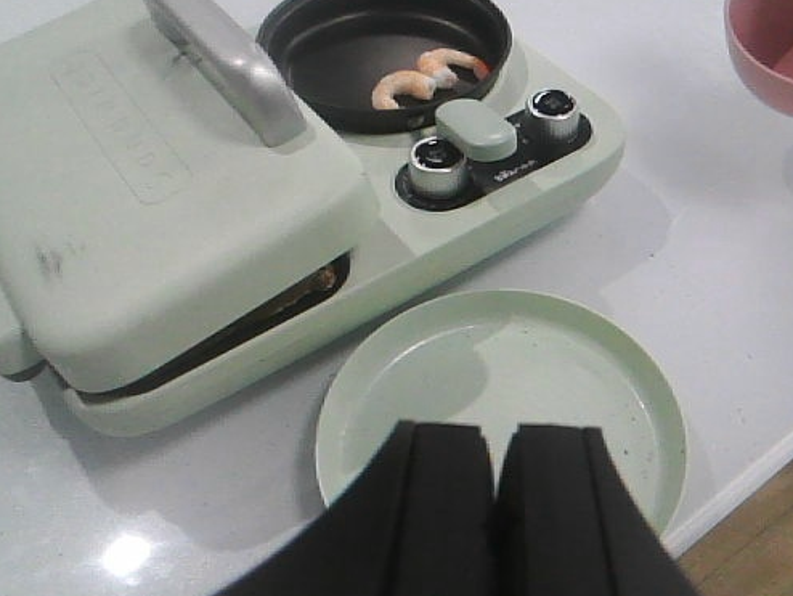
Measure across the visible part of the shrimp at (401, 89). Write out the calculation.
Physical span ≈ 4.2 cm
Opposite edges: (373, 92), (437, 86)
Span in the image = sqrt((437 - 373)^2 + (92 - 86)^2) = 64 px
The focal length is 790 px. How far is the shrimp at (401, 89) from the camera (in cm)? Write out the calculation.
Distance = focal length * physical span / span in the image = 790 * 4.2 / 64 = 51.8 cm
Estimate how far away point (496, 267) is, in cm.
49.3
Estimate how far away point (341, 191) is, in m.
0.37
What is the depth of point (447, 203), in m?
0.44
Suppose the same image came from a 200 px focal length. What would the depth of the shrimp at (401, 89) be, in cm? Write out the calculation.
Distance = focal length * physical span / span in the image = 200 * 4.2 / 64 = 13.1 cm
